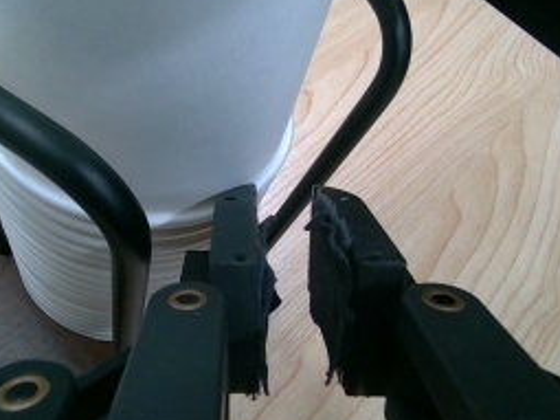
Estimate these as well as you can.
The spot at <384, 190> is 0.0 cm above the work surface.
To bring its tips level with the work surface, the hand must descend 9.0 cm.
